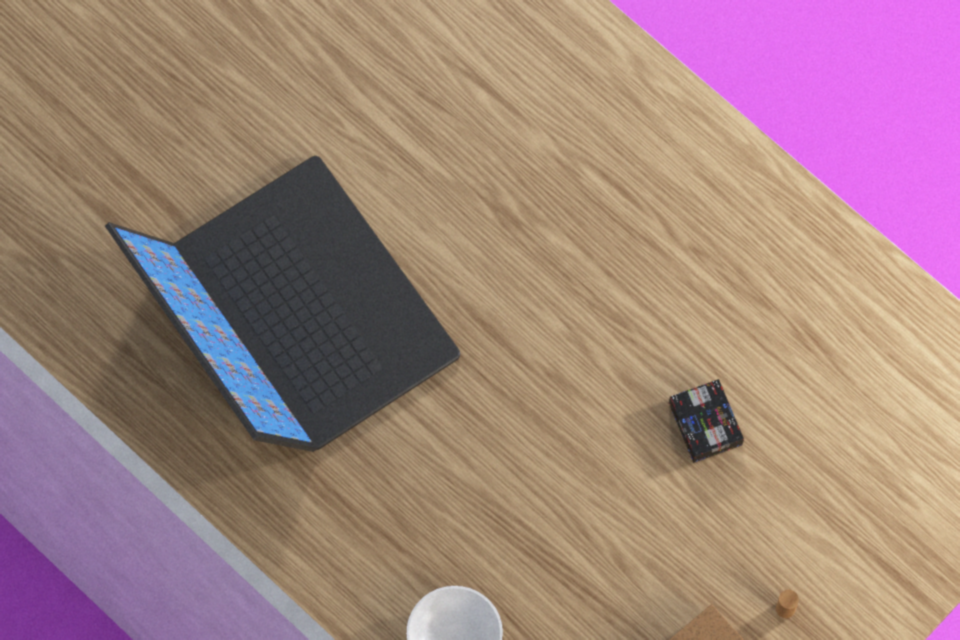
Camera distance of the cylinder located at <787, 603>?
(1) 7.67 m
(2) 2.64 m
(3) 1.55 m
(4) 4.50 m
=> 4
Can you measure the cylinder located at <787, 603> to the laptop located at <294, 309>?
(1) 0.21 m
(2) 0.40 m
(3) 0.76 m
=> 3
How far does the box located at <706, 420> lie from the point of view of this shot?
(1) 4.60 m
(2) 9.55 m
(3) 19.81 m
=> 1
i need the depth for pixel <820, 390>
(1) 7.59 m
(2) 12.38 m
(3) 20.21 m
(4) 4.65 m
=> 4
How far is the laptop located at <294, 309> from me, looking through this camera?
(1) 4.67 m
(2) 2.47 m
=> 1
